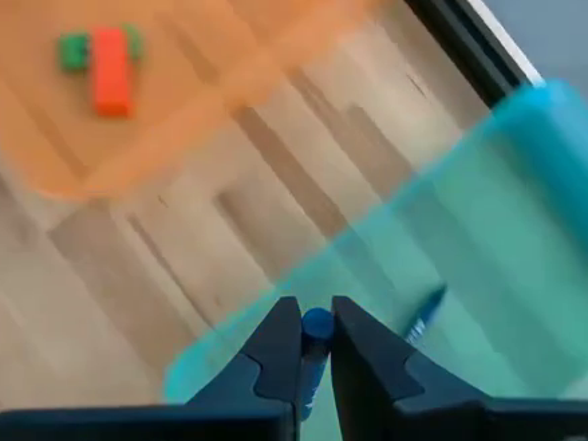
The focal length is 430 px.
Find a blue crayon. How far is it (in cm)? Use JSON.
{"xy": [318, 321], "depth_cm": 9.8}
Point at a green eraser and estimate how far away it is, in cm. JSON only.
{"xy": [74, 40], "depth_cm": 26.1}
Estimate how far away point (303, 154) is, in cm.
27.8
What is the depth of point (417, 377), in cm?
6.7
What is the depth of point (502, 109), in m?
0.228
